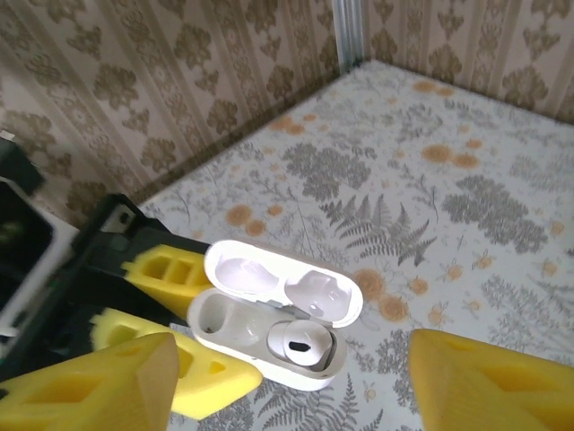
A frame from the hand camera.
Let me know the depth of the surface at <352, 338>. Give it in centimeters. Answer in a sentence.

The camera is separated from the surface at <352, 338> by 36.9 centimeters.

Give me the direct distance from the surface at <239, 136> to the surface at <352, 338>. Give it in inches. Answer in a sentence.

The 3D distance between the surface at <239, 136> and the surface at <352, 338> comes to 19.4 inches.

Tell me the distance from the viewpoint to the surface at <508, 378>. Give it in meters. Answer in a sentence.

From where the picture was taken, the surface at <508, 378> is about 0.072 meters away.

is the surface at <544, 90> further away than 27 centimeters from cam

Yes

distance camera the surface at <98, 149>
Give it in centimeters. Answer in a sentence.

The camera sees the surface at <98, 149> at a depth of 57.5 centimeters.

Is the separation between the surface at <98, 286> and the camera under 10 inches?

Yes

